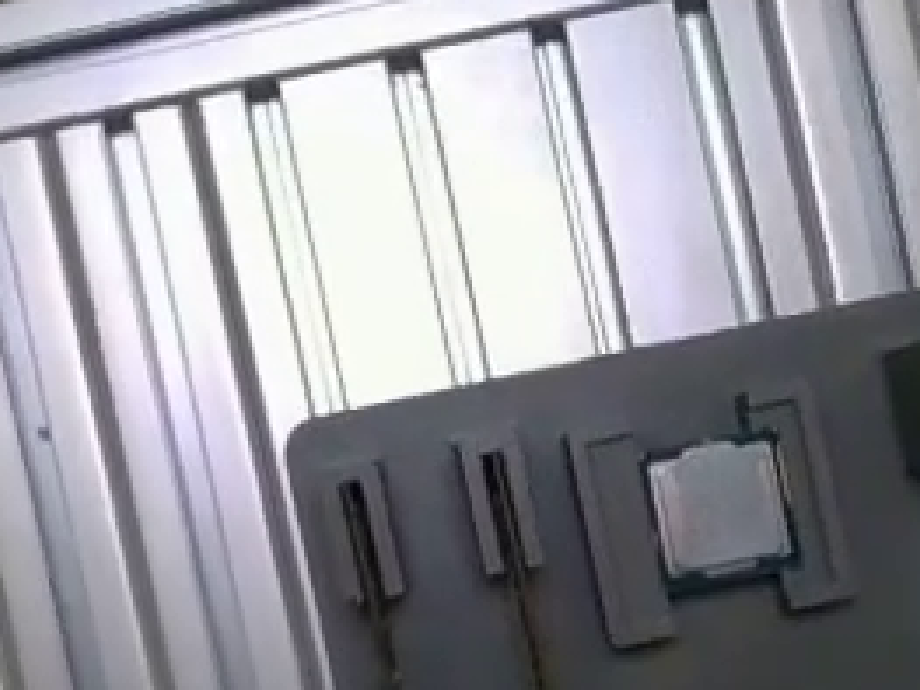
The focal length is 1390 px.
Q: To move the small square chip at pixel (715, 506) to the centre of the picture, should it be slid right or left? Format: JSON
A: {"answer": "left"}
Q: If the left half of the photo were blacked out, could you still see the small square chip at pixel (715, 506)? Format: JSON
A: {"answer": "yes"}
